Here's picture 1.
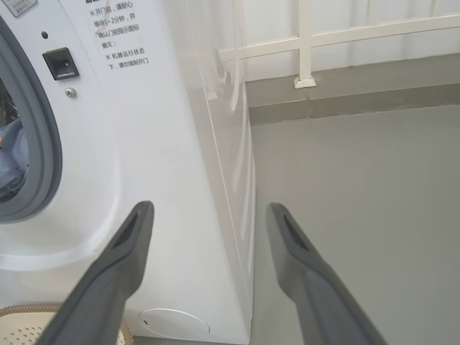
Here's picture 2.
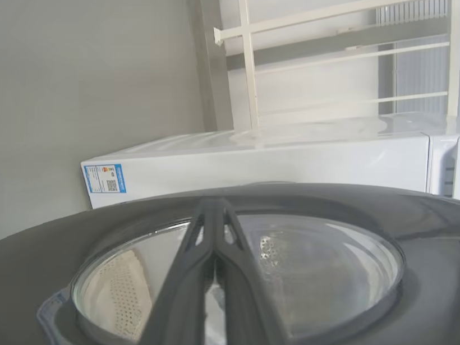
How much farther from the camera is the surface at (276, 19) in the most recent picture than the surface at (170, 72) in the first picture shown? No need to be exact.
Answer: 82 centimetres.
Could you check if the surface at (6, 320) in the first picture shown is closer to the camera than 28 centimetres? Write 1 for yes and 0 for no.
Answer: 0
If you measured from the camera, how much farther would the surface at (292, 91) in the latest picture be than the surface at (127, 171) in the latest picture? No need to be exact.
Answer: 55 centimetres.
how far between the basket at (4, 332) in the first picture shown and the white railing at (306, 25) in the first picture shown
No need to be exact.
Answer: 104 centimetres.
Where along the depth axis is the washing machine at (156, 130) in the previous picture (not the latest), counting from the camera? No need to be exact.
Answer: 21 centimetres.
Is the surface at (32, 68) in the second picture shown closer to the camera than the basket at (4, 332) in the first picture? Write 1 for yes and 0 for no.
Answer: 0
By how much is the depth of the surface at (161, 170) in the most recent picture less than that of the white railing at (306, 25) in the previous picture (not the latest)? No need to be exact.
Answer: 33 centimetres.
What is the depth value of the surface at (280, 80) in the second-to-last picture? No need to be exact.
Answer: 107 centimetres.
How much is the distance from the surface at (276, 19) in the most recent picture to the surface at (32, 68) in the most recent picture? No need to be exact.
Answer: 83 centimetres.
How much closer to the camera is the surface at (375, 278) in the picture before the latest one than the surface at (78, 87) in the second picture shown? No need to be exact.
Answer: 11 centimetres.
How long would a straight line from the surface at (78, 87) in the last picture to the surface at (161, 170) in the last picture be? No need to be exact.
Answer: 30 centimetres.
